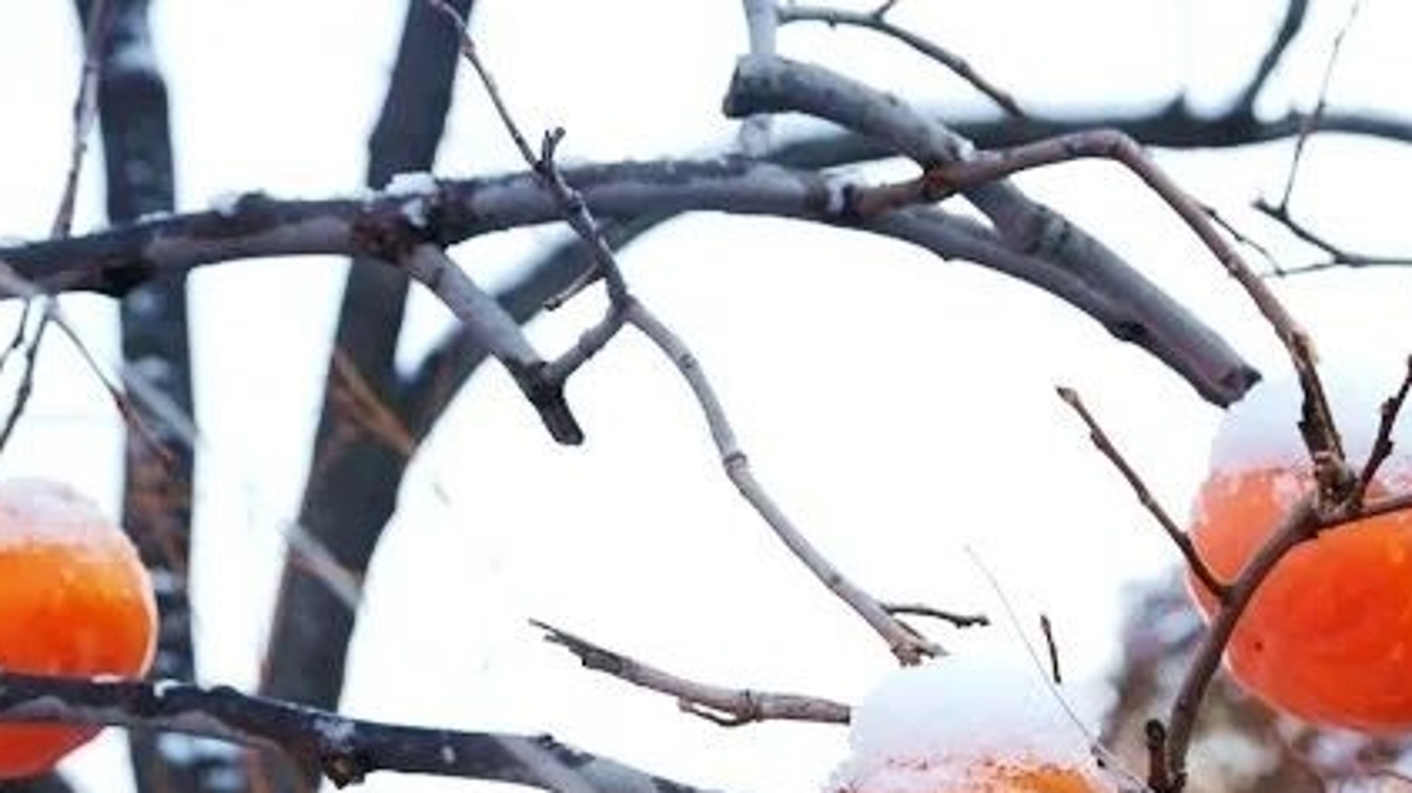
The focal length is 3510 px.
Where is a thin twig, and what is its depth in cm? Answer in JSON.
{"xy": [694, 690], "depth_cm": 72.2}
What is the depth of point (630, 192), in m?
0.902
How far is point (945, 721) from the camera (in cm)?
72.6
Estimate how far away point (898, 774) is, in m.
0.725
